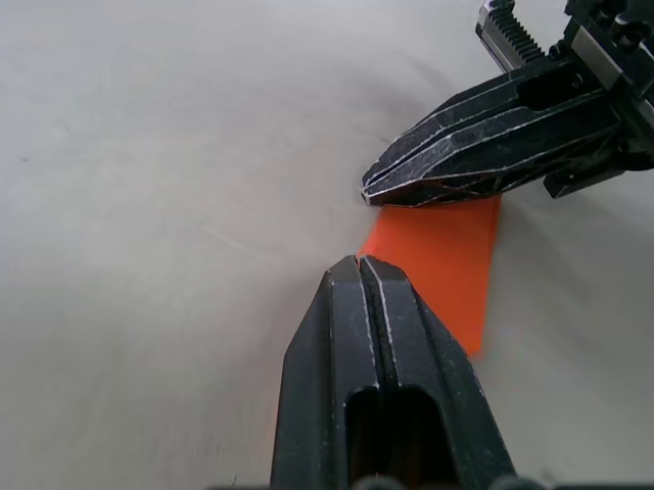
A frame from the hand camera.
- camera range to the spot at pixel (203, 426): 89 mm
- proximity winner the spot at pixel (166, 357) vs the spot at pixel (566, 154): the spot at pixel (166, 357)
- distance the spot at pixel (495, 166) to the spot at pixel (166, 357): 101 mm
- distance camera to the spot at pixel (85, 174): 123 mm
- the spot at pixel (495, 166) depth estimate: 114 mm
